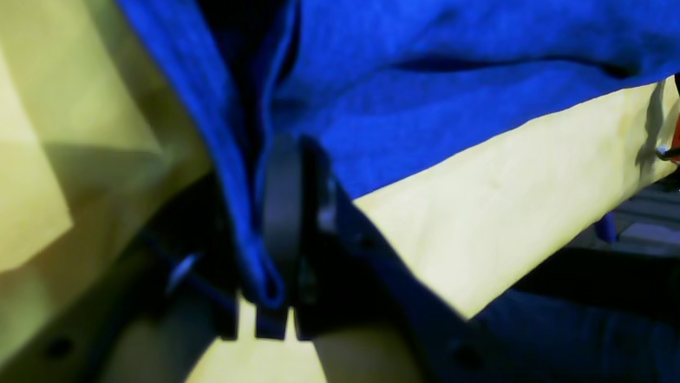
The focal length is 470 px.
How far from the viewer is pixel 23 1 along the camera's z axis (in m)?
0.076

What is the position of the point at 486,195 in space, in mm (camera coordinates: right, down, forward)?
(68, 2, 238)

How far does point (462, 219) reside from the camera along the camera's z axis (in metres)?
0.227

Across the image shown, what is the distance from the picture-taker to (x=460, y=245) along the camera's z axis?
0.751 feet

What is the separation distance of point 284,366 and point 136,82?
0.322 ft

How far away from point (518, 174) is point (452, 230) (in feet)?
0.207

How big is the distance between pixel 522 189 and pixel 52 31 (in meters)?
0.241

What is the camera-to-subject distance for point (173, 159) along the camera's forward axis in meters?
0.104

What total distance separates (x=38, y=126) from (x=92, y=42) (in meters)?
0.019

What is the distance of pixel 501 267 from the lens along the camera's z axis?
268 mm

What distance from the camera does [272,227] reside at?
0.090 metres

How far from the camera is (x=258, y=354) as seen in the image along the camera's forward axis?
138mm

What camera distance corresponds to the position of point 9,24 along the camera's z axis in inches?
2.97

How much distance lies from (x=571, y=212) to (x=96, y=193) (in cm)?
30.3

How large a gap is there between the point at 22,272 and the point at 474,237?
0.197 metres

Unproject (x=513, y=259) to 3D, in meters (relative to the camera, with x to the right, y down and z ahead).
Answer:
(0.094, 0.038, 0.277)

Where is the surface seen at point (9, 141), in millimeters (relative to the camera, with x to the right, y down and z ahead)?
(-60, -9, 79)

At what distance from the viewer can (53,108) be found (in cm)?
8.4
